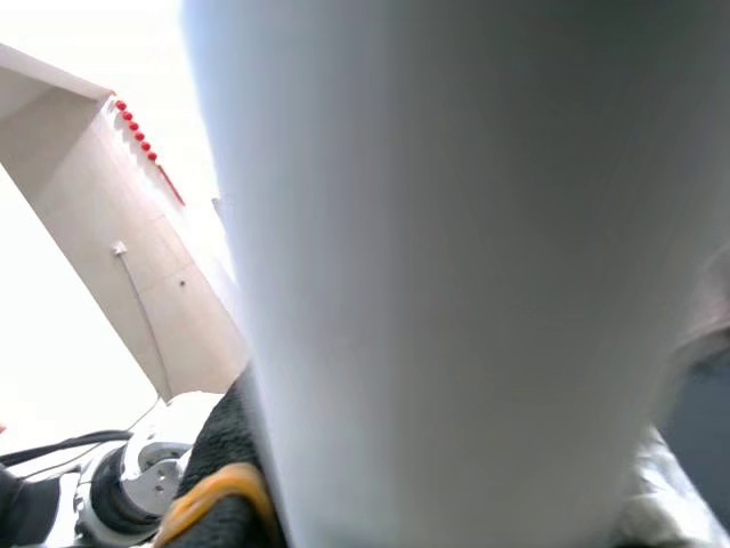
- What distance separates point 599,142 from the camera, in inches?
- 1.7 inches
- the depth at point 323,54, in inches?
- 1.8 inches
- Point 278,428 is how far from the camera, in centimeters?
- 6.6 centimeters
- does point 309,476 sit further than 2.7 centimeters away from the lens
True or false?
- true
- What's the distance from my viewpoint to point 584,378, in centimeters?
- 5.3 centimeters
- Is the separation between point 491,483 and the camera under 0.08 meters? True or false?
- true
